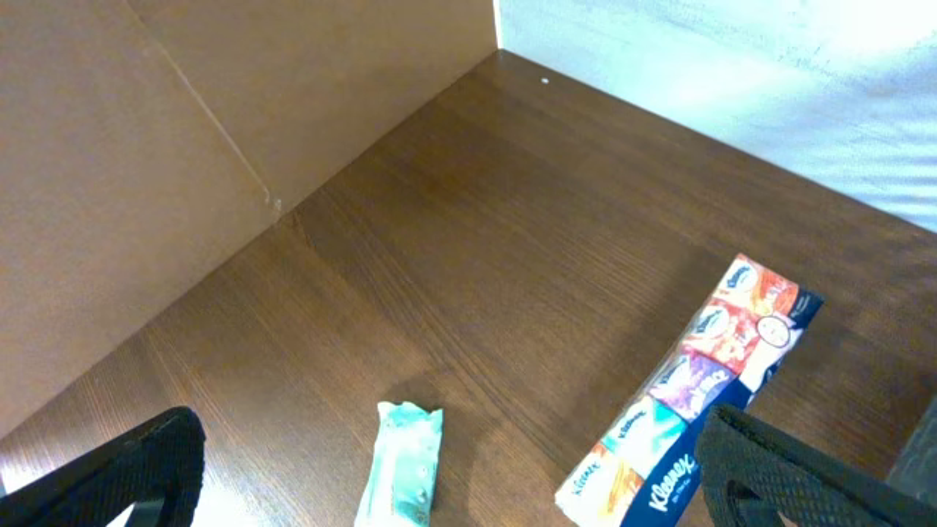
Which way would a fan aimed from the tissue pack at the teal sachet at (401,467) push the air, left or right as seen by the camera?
left
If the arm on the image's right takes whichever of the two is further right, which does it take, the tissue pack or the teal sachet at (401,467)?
the tissue pack
